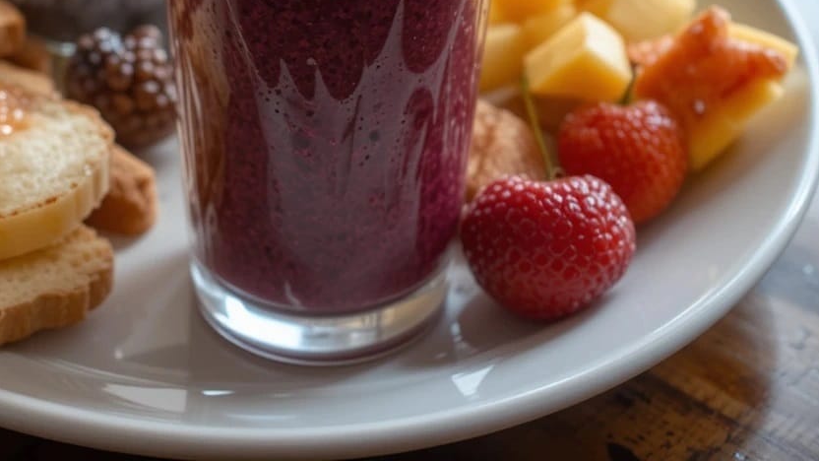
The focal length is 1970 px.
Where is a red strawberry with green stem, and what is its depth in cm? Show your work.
Position in the image: (547, 240)
Endpoints: (463, 240), (634, 240)
Size in pixels = 634 - 463 = 171 px
Physical size ≈ 3.9 cm
Depth = focal length * physical size / size in pixels = 1970 * 3.9 / 171 = 44.9 cm
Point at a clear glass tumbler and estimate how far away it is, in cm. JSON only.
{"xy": [329, 31], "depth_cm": 40.6}
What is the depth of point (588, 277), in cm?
44.3
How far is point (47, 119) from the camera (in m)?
0.495
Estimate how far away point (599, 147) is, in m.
0.486
